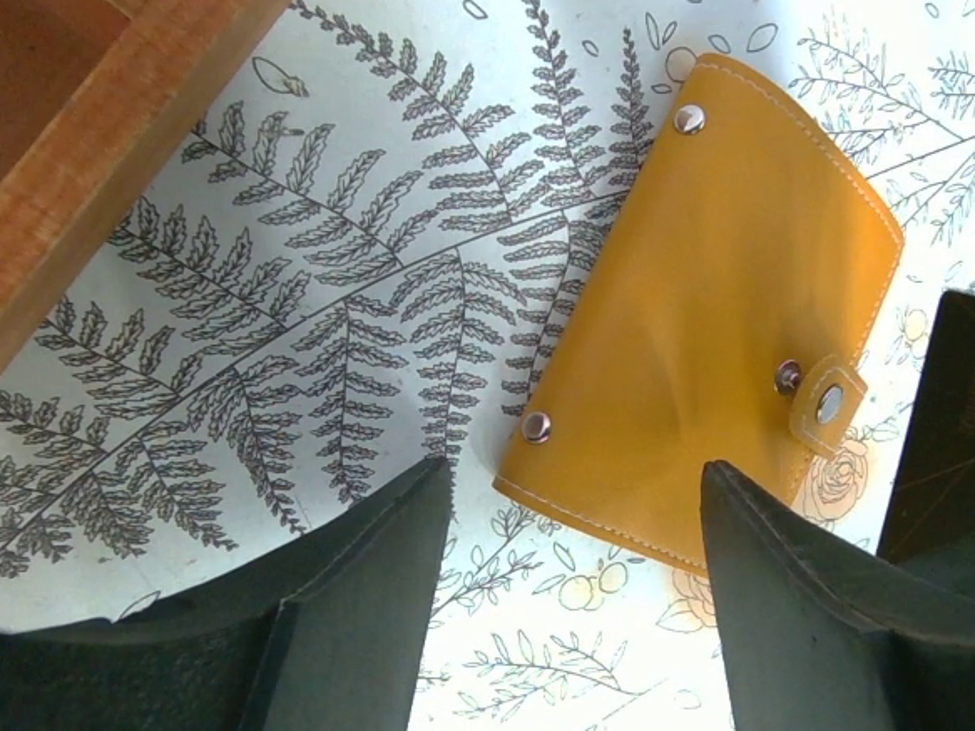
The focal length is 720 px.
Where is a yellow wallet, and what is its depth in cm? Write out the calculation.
Location: (703, 370)
Edge pixels: (625, 545), (823, 134)
Span in the image = sqrt((823 - 625)**2 + (545 - 134)**2) = 456 px
Real span ~ 10.3 cm
Distance from the camera = focal length * real span / span in the image = 720 * 10.3 / 456 = 16.3 cm
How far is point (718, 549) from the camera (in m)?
0.13
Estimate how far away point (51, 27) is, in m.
0.10
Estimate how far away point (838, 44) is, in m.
0.18
